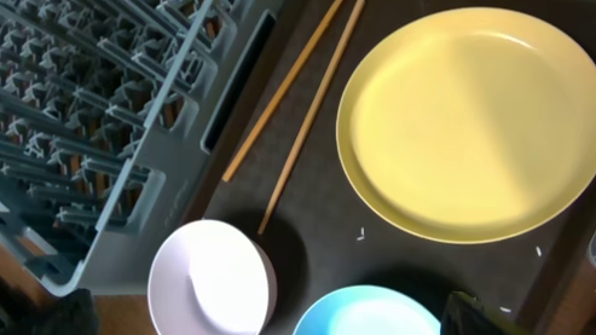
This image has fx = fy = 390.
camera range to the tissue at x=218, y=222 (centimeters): Not in the image.
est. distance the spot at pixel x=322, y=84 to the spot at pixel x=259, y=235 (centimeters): 15
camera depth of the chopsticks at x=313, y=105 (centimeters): 37
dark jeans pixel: Not in view.
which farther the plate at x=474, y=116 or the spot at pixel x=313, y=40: spot at pixel x=313, y=40
